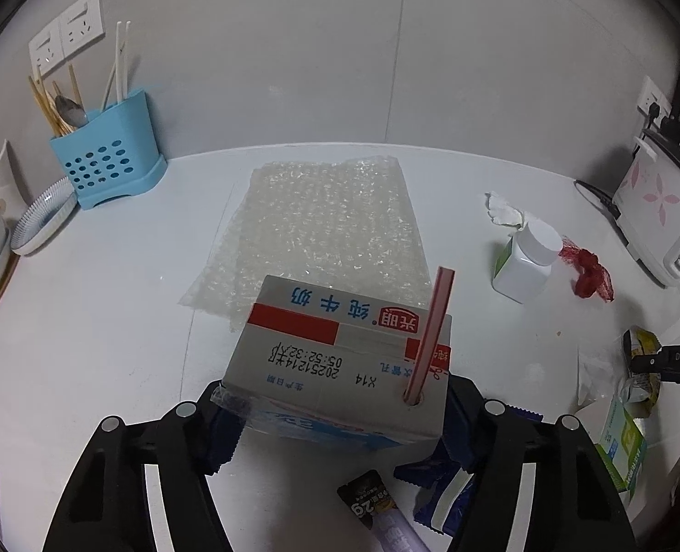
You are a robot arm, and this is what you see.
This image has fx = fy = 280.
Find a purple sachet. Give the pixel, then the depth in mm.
x=387, y=525, 115 millimetres
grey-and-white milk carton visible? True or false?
True.
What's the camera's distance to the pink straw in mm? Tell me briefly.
67 millimetres, roughly.
